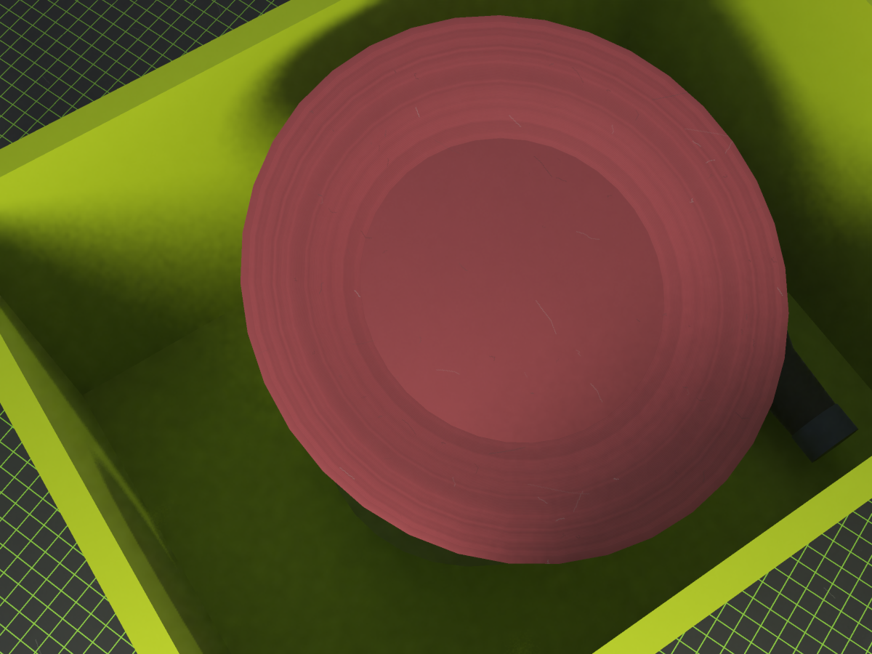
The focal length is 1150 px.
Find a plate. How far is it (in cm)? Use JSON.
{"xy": [514, 289], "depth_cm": 49.1}
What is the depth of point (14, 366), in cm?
42.6
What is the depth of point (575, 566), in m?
0.617
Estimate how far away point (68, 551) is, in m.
0.620
